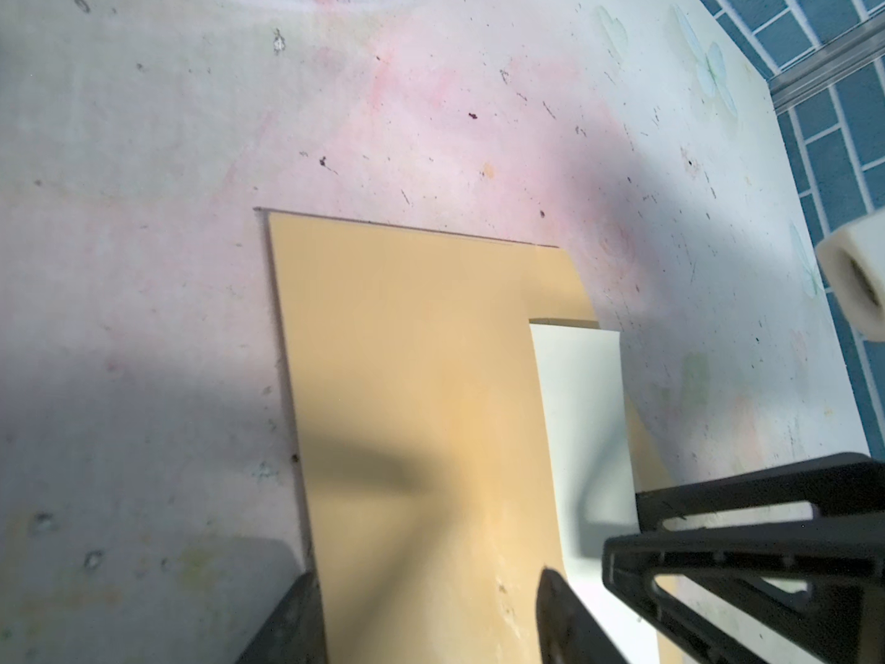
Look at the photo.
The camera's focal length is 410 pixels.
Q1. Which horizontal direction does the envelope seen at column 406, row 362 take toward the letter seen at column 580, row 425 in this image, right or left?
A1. Right

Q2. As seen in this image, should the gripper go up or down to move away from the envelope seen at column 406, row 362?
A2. Down

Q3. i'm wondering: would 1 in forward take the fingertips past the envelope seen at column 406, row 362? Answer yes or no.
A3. No

